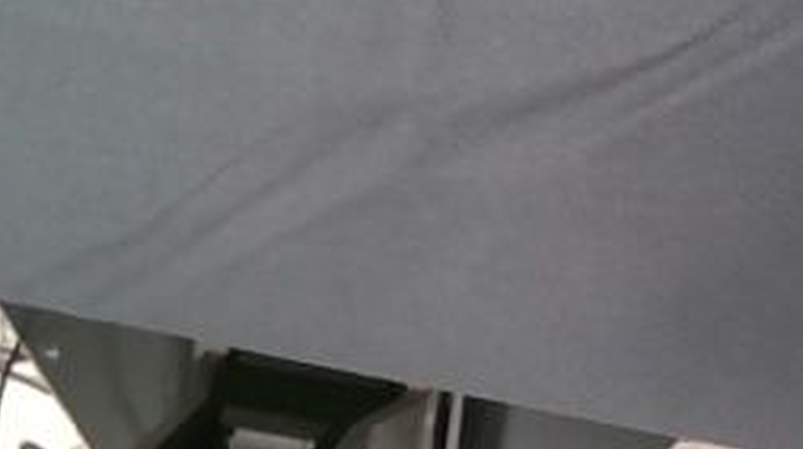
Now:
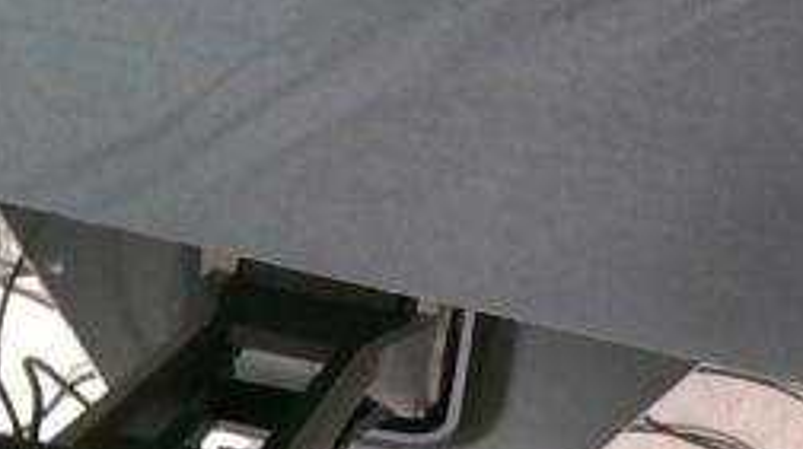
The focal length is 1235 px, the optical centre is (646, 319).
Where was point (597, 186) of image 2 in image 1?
[552, 272]
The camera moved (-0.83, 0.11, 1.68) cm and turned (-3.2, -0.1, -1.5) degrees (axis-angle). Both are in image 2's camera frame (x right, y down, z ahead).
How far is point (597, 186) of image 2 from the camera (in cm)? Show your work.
Same point in image 1: (552, 272)
Lens distortion: small
With the camera's turn undone = (552, 272) rotated by (3.2, 0.1, 1.5) degrees = (556, 200)
Parallax in x = 556 − 597 = -41 px
Pixels from centre = 556 − 646 = -90 px
Depth = (focal length × move right − pixels from centre × move ahead) ÷ parallax = (1235 × (-0.83) − (-90) × 1.68) ÷ (-41) = (-1025.05 − (-151.2)) ÷ (-41) = -873.85 ÷ (-41) = 21.3 cm
